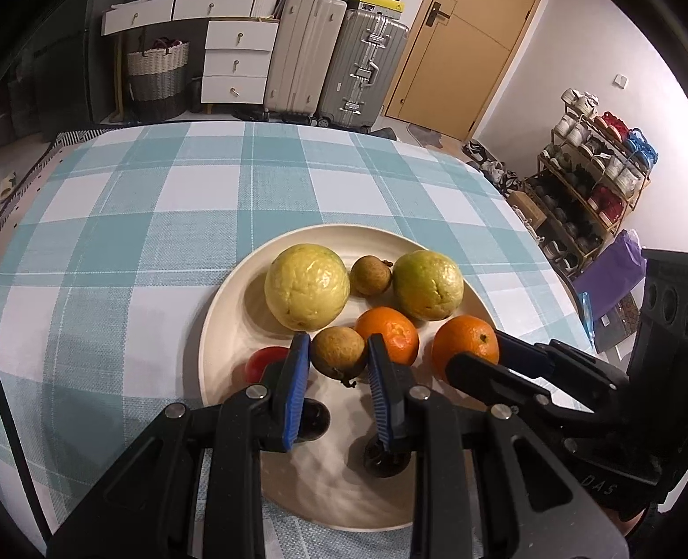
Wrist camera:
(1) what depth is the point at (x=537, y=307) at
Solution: 322 mm.
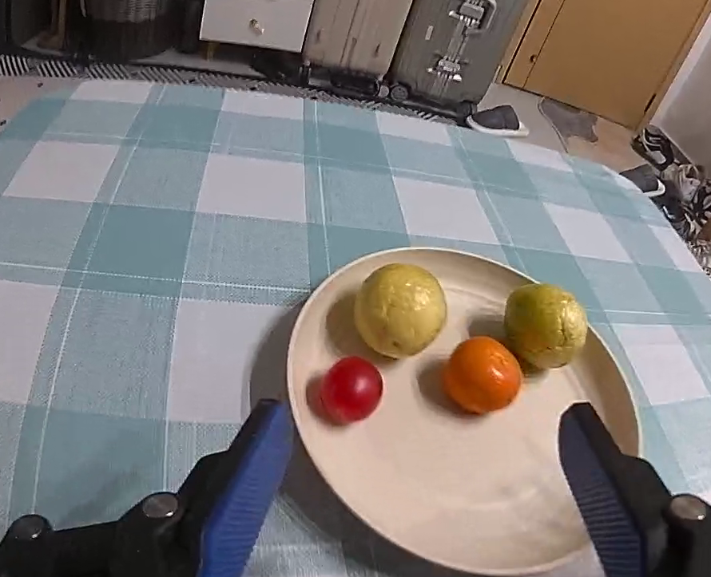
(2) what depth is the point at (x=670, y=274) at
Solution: 520 mm.
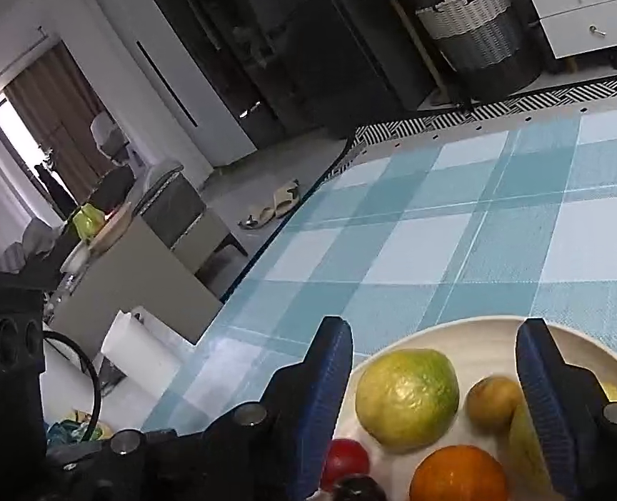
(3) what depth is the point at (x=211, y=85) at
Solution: 3104 mm.
